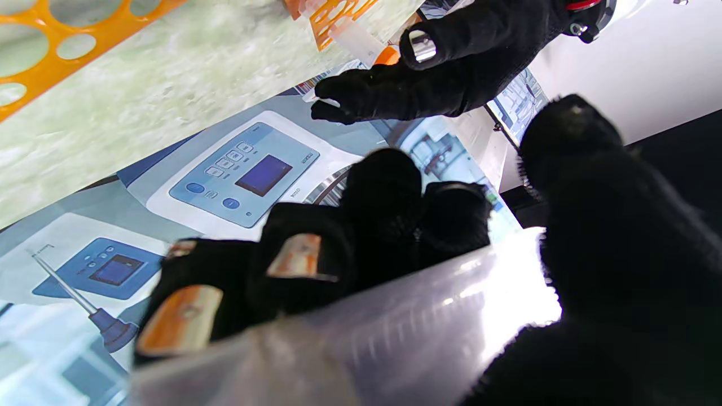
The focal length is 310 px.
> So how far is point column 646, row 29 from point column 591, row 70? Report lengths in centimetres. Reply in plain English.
Roughly 48 centimeters.
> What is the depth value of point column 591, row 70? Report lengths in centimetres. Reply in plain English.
303 centimeters.
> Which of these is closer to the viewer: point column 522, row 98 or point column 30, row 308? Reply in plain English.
That's point column 30, row 308.
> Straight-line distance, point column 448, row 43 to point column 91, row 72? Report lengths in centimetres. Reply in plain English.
That's roughly 26 centimeters.
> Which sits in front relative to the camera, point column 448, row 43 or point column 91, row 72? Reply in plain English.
That would be point column 448, row 43.
